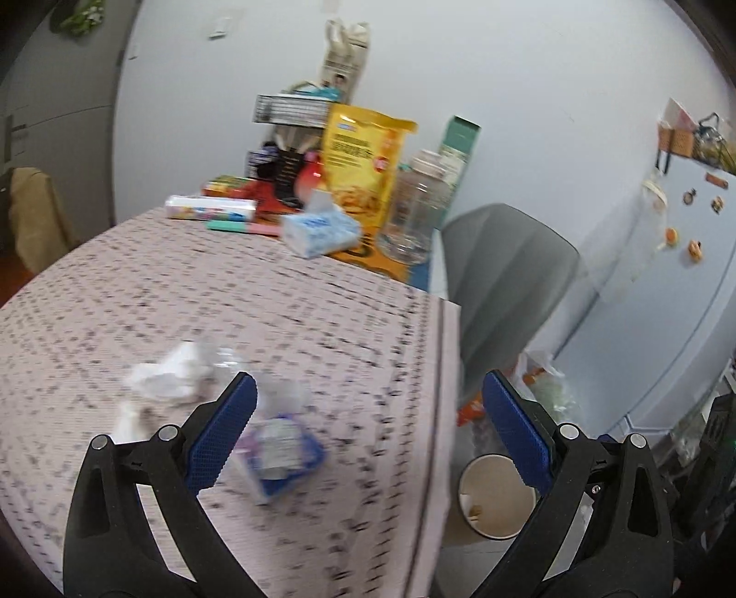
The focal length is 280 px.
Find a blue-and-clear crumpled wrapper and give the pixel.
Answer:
[279, 453]

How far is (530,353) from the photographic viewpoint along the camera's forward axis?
101.5 centimetres

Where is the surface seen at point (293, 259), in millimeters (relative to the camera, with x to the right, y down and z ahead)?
(-128, -61, 479)

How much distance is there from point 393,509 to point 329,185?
624 mm

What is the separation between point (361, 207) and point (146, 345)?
53.3 centimetres

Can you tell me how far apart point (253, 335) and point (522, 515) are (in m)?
0.758

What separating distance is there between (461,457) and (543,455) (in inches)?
46.97

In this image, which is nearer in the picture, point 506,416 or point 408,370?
point 506,416

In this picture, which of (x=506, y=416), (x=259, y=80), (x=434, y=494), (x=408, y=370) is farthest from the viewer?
(x=259, y=80)

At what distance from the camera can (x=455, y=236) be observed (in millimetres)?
874

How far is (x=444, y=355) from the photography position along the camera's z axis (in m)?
0.381

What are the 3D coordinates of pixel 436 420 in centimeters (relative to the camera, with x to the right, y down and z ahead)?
(7.7, 13.9, 28.5)

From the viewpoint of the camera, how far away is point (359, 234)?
1.825 feet

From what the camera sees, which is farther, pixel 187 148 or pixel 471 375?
pixel 187 148

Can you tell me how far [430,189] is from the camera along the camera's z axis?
50.3 centimetres

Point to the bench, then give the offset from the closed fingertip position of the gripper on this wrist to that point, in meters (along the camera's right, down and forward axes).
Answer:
(285, 321), offset (-0.104, 0.000, 0.221)

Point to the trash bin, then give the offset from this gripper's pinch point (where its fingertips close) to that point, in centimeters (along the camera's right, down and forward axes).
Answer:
[494, 500], offset (37.0, 56.1, 46.7)

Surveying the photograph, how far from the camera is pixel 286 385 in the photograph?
27.1cm

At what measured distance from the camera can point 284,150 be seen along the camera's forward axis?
73.3 cm

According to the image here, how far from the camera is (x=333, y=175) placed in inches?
24.00
